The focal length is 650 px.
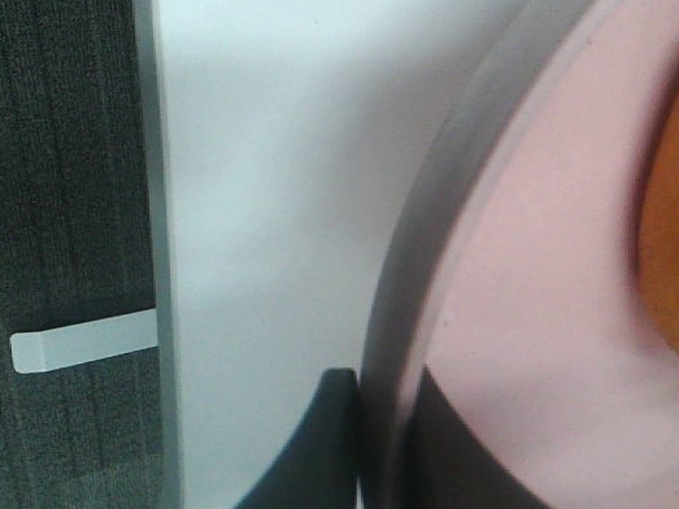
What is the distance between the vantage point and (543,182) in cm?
12.2

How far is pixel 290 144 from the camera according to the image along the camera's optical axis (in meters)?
0.164

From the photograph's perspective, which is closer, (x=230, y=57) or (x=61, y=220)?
(x=230, y=57)

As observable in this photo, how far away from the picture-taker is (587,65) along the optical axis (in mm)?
116

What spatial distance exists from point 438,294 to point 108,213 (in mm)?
780

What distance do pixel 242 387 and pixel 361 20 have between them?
104mm

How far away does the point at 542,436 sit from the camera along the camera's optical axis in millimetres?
140

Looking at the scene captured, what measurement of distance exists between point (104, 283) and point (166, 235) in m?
0.724

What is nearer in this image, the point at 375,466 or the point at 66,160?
the point at 375,466

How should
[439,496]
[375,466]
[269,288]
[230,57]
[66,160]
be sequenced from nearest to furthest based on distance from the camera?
1. [439,496]
2. [375,466]
3. [230,57]
4. [269,288]
5. [66,160]

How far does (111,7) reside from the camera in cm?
73.7

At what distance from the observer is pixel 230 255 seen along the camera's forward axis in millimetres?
168

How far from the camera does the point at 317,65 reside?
0.160 m

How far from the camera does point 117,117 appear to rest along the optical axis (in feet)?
2.539

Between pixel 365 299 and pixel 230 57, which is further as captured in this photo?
pixel 365 299

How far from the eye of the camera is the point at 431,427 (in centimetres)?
9.0

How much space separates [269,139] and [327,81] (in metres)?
0.021

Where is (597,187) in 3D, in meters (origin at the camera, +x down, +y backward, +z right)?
(-0.014, -0.131, 0.053)

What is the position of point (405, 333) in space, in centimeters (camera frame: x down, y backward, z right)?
(1.1, -9.2, 0.9)

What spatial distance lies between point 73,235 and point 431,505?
0.796 meters

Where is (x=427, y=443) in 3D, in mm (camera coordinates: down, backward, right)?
(25, -86, 12)

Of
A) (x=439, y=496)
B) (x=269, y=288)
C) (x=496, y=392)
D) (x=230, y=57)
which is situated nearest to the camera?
(x=439, y=496)

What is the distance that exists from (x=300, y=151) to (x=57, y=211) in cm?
69.0
